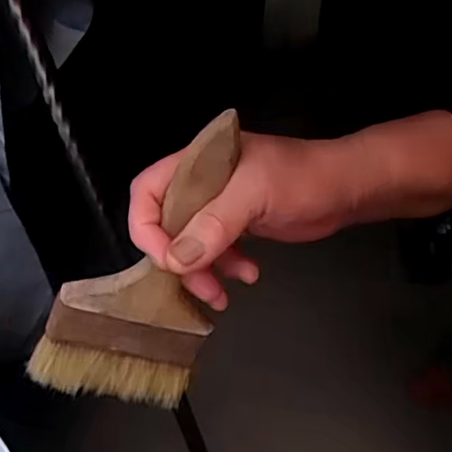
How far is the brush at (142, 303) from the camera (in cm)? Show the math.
Edges: (232, 108), (106, 395)
Physical size across the view ≈ 17.5 cm
Size in the image = √((232 − 106)² + (395 − 108)²) = 313 px
Focal length ≈ 570 px
Distance = focal length × physical size / size in the image = 570 × 17.5 / 313 = 31.9 cm
